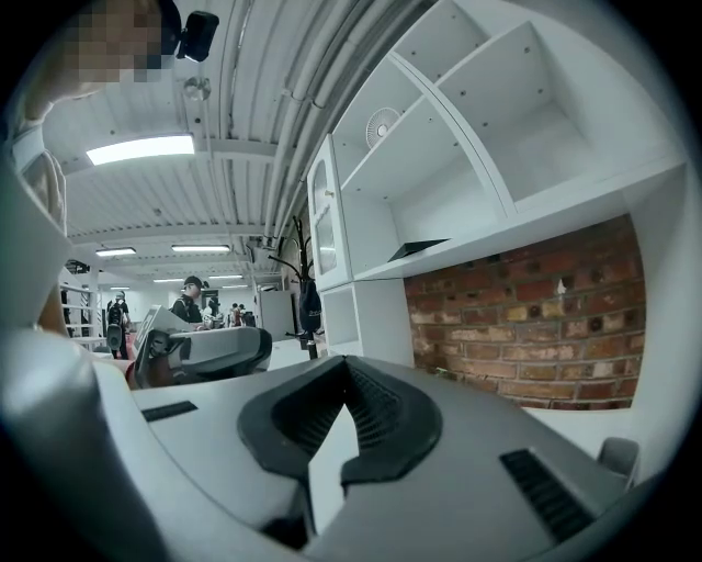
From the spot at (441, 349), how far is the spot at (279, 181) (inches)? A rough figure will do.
79 inches
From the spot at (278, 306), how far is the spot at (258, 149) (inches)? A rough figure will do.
85 inches
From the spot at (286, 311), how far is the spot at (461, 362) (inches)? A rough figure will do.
100 inches
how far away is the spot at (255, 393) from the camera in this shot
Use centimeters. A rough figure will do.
6 centimeters
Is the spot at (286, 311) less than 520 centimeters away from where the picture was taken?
yes
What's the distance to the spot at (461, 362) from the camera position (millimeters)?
487 millimeters
